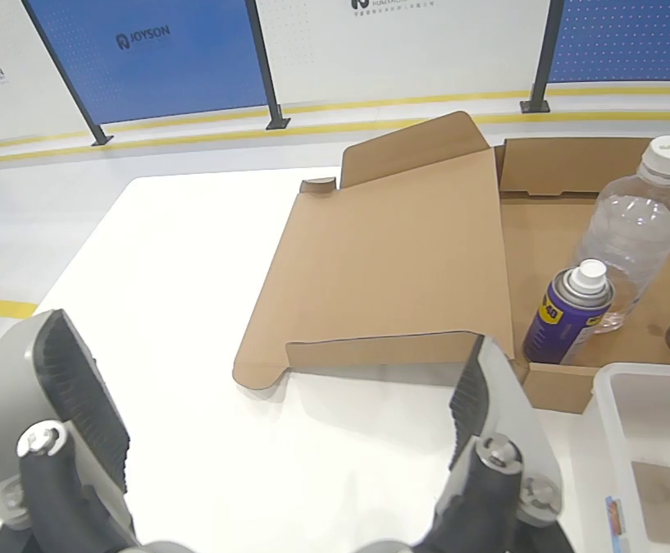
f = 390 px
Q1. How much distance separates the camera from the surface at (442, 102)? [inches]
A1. Approx. 96.8 inches

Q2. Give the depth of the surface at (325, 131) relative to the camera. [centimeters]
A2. Approx. 243.8 centimeters

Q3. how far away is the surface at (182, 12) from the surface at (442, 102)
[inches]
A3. Approx. 62.5 inches

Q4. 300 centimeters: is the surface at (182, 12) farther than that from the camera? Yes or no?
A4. No

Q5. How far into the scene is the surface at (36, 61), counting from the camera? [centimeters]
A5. Approx. 254.6 centimeters

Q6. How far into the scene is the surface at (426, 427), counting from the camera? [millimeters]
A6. Approx. 355 millimeters

